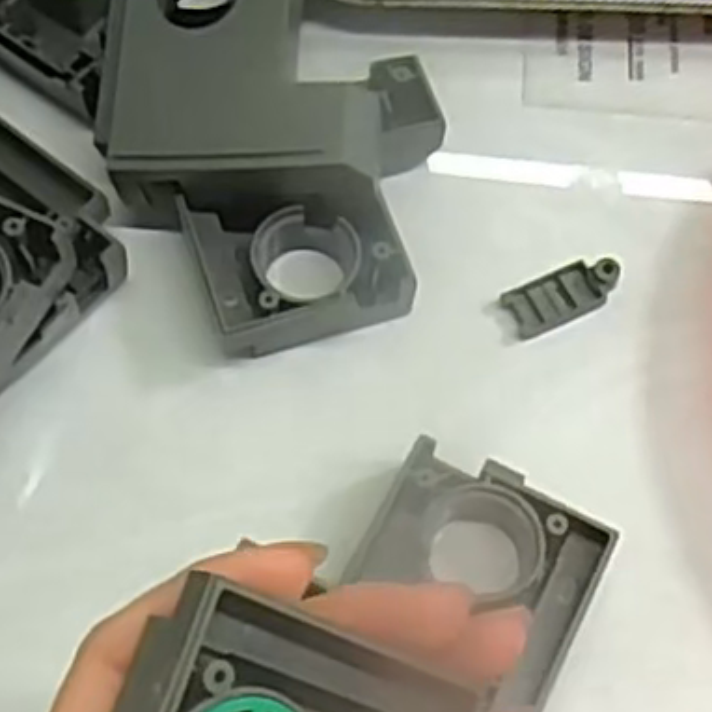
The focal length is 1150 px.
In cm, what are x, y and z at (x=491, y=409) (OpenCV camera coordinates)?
(3.8, 1.5, 32.8)

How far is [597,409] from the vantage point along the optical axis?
12.95 inches

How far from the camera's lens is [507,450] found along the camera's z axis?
324mm

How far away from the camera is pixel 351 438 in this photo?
320mm

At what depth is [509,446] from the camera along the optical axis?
324 mm

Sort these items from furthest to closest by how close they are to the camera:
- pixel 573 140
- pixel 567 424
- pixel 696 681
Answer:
pixel 573 140, pixel 567 424, pixel 696 681

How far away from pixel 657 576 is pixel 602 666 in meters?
0.03

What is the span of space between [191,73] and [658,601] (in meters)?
0.20

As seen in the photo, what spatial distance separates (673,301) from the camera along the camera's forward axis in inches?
13.54

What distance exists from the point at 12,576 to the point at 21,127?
137 millimetres

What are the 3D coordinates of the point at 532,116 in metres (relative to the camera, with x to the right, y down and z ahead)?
(0.056, -0.076, 0.371)

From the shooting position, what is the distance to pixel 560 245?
34.7cm

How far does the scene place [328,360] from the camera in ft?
1.08

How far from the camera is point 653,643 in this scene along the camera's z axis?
11.93 inches

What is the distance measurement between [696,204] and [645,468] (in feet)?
0.29

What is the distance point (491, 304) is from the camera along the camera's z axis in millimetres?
339

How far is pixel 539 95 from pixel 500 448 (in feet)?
0.40

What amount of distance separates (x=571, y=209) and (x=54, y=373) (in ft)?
0.53

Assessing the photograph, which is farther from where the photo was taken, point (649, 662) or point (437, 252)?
point (437, 252)

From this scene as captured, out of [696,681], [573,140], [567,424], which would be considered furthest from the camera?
[573,140]

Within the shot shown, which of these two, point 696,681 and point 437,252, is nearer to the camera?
point 696,681

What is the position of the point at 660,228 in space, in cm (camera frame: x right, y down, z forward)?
(9.2, -3.9, 35.2)
